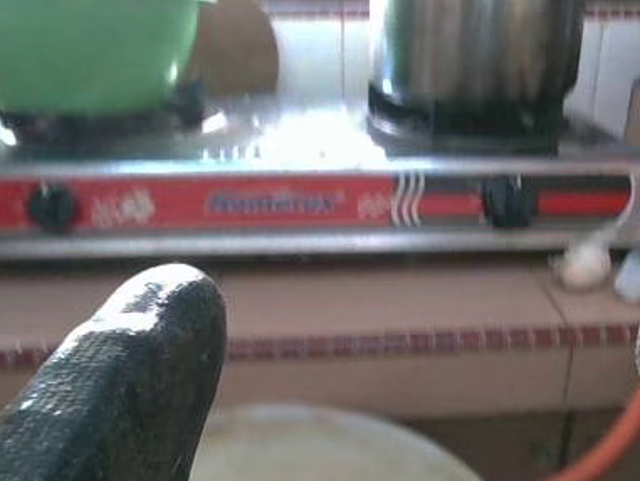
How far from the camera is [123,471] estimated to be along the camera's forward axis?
7.0 cm

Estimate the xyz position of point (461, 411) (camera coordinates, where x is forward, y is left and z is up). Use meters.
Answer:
(0.509, -0.108, -0.130)

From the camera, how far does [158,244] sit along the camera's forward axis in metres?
0.58

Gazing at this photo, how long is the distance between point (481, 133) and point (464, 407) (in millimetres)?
273

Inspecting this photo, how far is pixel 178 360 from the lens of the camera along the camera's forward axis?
0.09 m

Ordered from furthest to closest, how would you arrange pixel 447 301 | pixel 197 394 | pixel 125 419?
pixel 447 301, pixel 197 394, pixel 125 419

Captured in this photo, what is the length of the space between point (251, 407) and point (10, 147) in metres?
0.34

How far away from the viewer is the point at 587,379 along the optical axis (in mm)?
500

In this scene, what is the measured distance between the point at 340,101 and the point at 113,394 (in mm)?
778

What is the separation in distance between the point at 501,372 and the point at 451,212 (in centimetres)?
15.1

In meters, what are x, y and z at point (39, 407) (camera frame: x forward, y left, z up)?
(0.069, 0.027, -0.016)

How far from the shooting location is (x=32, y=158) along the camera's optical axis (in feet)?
1.99

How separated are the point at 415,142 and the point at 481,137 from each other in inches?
2.51

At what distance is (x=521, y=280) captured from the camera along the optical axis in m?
0.57

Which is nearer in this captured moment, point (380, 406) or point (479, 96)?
point (380, 406)

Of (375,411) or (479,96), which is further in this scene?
(479,96)

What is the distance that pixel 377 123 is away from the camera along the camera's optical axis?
712mm

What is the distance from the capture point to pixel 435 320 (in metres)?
0.51

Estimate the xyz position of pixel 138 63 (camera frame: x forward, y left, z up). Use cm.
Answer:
(63.4, 16.1, 16.0)

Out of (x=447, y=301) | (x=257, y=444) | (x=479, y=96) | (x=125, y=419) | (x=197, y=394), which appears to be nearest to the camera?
(x=125, y=419)

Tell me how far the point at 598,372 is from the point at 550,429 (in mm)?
61

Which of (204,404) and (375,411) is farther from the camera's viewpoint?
(375,411)

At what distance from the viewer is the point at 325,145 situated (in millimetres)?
637
